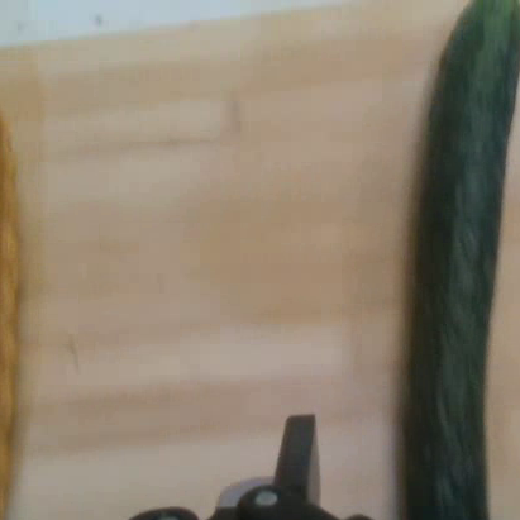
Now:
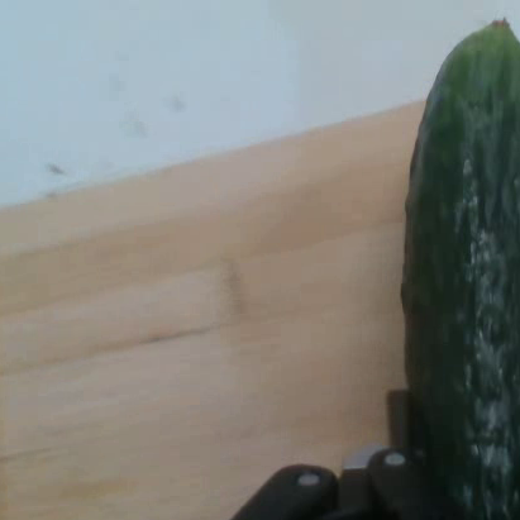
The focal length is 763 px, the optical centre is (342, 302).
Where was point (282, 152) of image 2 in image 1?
[278, 22]
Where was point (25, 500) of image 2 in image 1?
[65, 247]
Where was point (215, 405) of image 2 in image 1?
[214, 193]
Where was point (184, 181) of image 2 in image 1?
[201, 35]
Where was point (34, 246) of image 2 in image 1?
[81, 70]
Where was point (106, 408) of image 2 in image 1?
[131, 189]
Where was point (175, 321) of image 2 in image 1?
[187, 134]
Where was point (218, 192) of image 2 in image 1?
[227, 46]
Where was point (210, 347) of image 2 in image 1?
[213, 153]
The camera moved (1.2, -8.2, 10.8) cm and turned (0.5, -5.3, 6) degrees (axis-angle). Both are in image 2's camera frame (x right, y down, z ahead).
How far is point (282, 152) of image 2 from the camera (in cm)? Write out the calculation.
In image 1: (278, 22)
Lens distortion: small
Corrected for the turn = (278, 22) rotated by (-0.5, 5.3, -6) degrees = (320, 35)
Shift in y = 35 - 152 = -117 px
Pixels from centre = 35 - 302 = -267 px
Depth = (focal length × move down - pixels from centre × move ahead) / shift = (763 × (-8.2) - (-267) × 10.8) / (-117) = (-6256.6 - (-2883.6)) / (-117) = -3373 / (-117) = 28.8 cm
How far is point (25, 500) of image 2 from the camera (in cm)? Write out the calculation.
In image 1: (65, 247)
Lens distortion: small
Corrected for the turn = (65, 247) rotated by (-0.5, 5.3, -6) degrees = (139, 280)
Shift in y = 280 - 500 = -220 px
Pixels from centre = 280 - 302 = -22 px
Depth = (focal length × move down - pixels from centre × move ahead) / shift = (763 × (-8.2) - (-22) × 10.8) / (-220) = (-6256.6 - (-237.6)) / (-220) = -6019 / (-220) = 27.4 cm
